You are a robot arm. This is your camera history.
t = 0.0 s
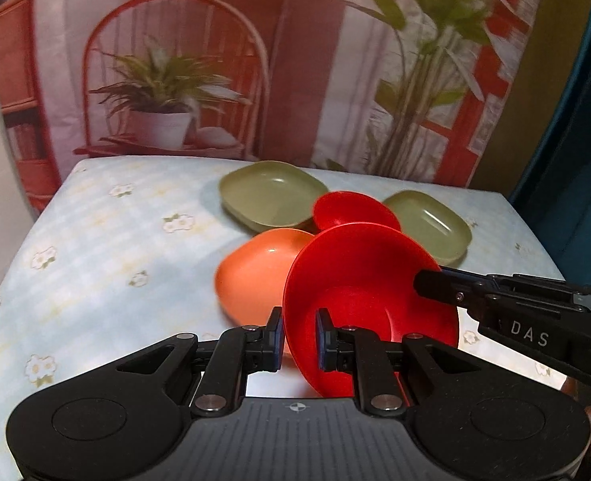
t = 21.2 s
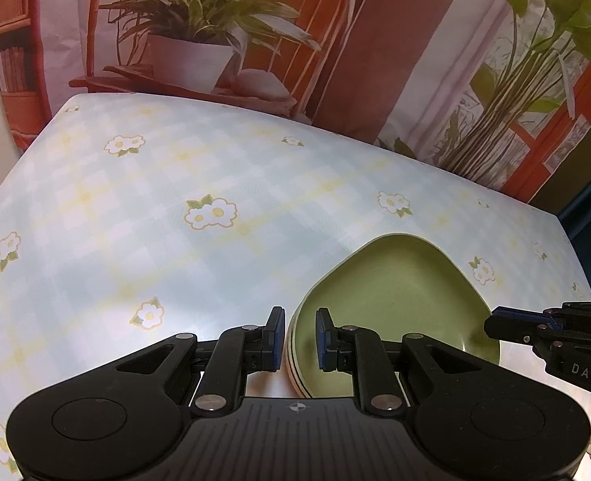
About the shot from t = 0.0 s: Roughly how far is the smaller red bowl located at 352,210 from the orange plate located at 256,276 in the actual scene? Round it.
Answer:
approximately 16 cm
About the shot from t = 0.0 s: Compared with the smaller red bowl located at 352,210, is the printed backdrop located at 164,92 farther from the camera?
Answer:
yes
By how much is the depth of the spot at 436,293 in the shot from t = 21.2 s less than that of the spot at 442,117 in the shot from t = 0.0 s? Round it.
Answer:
30 cm
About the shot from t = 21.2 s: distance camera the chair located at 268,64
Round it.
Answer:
approximately 37 cm
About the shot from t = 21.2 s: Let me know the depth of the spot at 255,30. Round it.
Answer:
approximately 33 cm
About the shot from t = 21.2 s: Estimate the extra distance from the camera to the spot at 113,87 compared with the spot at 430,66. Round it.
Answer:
approximately 5 cm
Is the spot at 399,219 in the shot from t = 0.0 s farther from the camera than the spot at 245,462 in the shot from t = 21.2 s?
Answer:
yes
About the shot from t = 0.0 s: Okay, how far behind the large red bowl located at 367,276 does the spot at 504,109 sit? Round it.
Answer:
approximately 28 cm
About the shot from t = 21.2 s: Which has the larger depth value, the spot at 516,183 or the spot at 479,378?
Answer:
the spot at 516,183
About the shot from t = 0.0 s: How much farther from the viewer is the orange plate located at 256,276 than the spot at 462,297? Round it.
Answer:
approximately 17 cm
